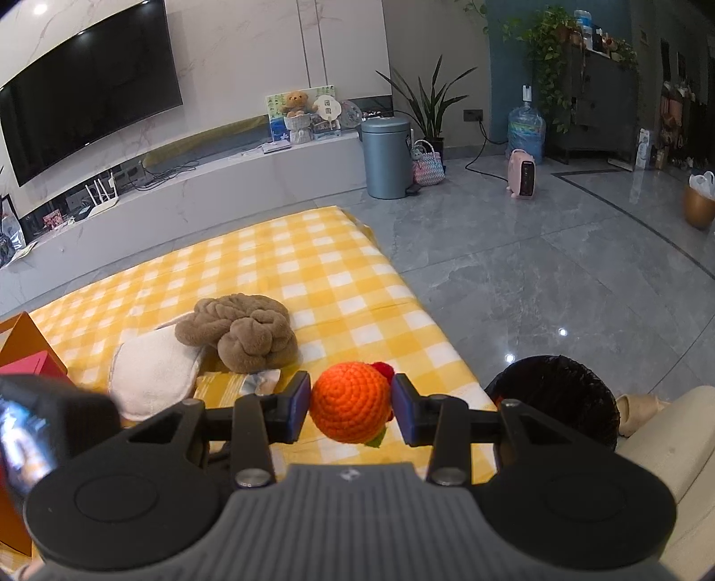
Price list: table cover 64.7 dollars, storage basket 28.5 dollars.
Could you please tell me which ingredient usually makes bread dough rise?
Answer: Yeast
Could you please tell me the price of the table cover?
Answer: 64.7 dollars
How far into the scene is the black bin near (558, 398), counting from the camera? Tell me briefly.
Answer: Close to 48.5cm.
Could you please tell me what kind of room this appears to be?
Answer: A living room
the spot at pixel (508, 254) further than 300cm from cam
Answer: Nope.
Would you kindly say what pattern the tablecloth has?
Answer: Yellow and white checks
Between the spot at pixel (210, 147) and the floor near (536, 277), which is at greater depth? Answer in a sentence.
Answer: The spot at pixel (210, 147) is further.
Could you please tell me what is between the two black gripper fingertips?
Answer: A round orange knitted object
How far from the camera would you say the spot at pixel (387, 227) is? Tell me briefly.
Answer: Roughly 136.6cm from the viewpoint.
